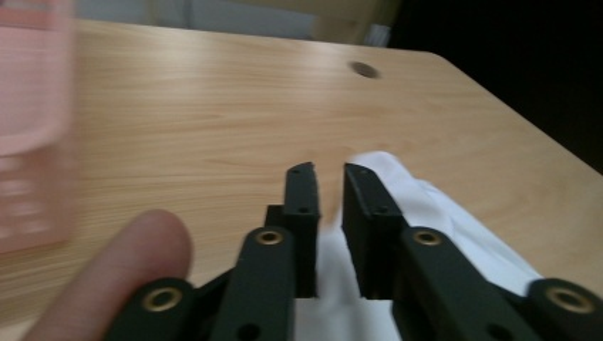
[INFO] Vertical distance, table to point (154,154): 0.0 centimetres
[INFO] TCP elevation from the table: 10.3 centimetres
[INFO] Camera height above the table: 18.1 centimetres
